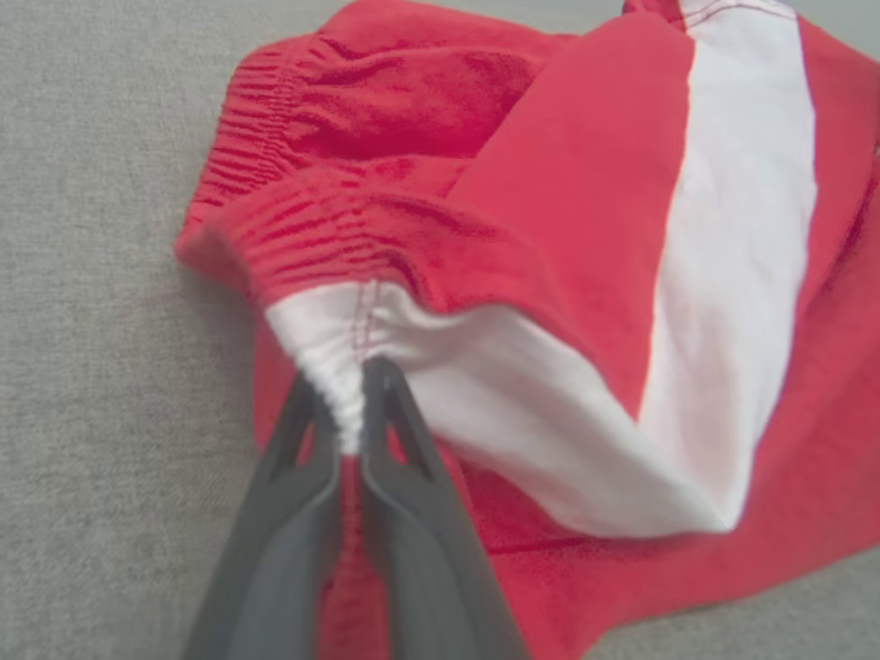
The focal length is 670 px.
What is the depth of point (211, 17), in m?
0.27
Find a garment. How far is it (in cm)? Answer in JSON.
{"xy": [619, 217], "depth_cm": 15.5}
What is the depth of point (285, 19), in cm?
28.0
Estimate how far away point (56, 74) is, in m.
0.21
